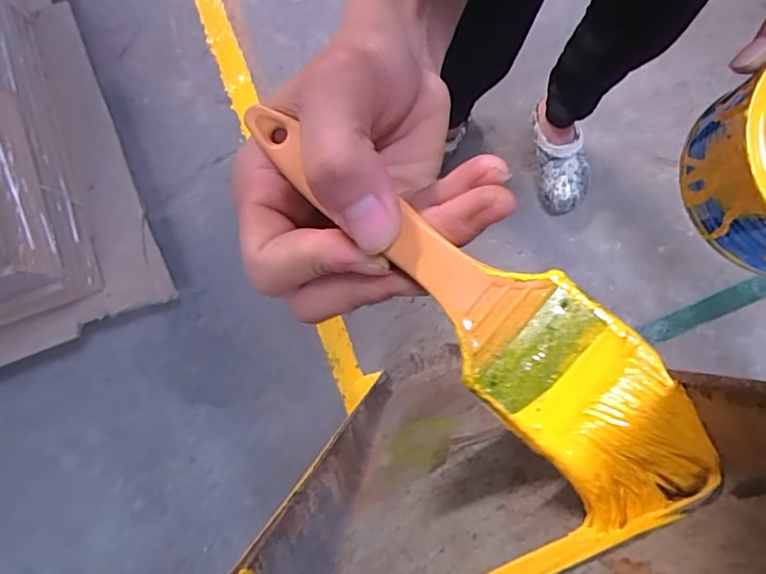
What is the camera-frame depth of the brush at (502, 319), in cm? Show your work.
Opposite edges: (258, 104), (622, 528)
Real span parallel to the image plane ≈ 17.9 cm
Apparent span = √((622 - 258)² + (528 - 104)²) = 559 px
Focal length ≈ 530 px
Depth = focal length · real span / apparent span = 530 · 17.9 / 559 = 17.0 cm
